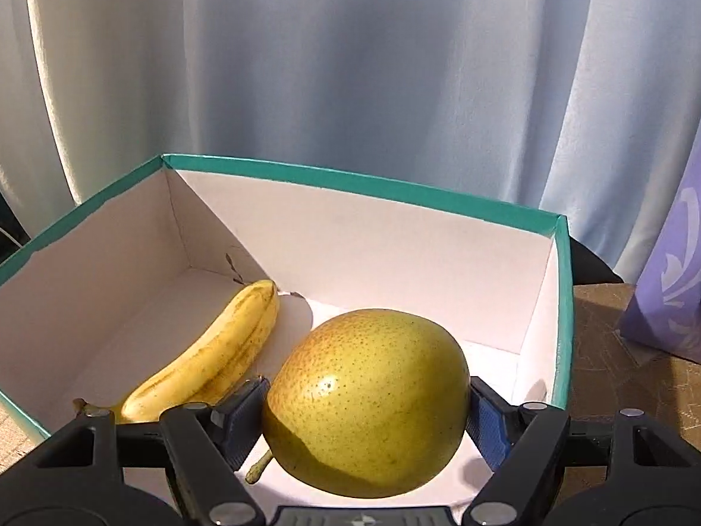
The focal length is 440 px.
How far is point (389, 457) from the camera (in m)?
0.10
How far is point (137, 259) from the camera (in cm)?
30.7
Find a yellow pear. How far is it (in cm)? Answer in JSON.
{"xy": [365, 404], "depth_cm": 10.3}
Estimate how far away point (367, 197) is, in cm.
26.2
